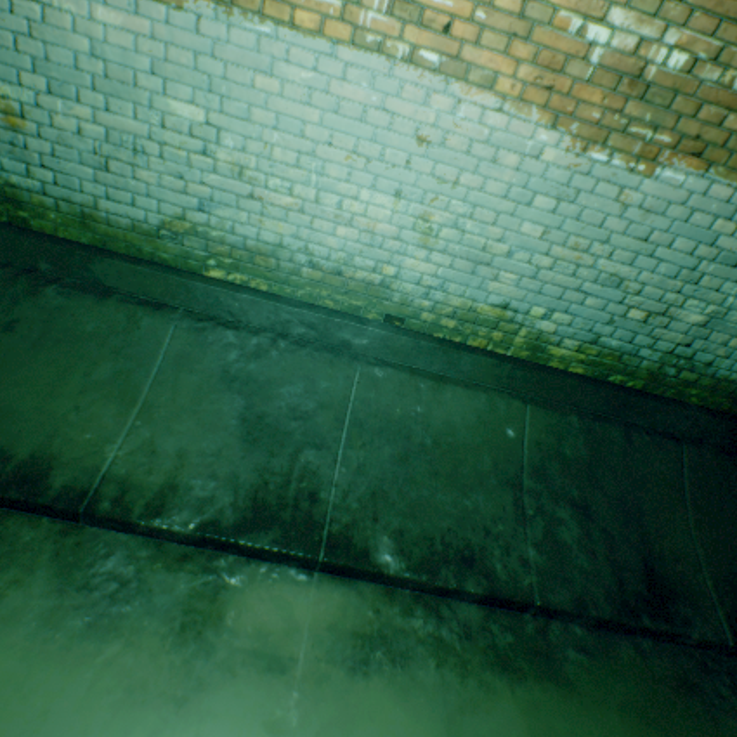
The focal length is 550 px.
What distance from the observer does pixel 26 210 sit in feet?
11.7

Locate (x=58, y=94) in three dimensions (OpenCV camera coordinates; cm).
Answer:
(-173, -154, 307)

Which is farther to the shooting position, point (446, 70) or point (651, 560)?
point (651, 560)

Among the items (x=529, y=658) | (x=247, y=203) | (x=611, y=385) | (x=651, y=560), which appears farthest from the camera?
(x=611, y=385)

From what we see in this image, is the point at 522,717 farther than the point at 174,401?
No

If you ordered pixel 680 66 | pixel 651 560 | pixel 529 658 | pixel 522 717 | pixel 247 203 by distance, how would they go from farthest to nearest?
1. pixel 651 560
2. pixel 247 203
3. pixel 529 658
4. pixel 522 717
5. pixel 680 66

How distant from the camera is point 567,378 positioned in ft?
12.9

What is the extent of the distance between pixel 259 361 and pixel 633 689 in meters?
2.89

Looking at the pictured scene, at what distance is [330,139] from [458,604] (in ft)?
9.00

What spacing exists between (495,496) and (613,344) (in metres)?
1.35

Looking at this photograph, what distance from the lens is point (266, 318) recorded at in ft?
12.5

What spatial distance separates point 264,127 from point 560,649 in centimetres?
338

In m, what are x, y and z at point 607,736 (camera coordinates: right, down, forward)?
(1.22, 1.84, 2.94)

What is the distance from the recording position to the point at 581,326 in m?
3.75

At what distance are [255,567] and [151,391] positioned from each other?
125cm

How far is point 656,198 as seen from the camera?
311cm

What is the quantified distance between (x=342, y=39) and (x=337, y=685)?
126 inches

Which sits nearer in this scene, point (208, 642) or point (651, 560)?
point (208, 642)

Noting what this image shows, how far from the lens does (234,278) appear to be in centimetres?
375

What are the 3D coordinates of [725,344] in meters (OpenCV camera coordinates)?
(2.50, -0.18, 3.74)

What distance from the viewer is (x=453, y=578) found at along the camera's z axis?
323 cm

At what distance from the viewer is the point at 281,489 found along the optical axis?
132 inches

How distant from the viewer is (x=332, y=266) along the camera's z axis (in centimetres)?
362
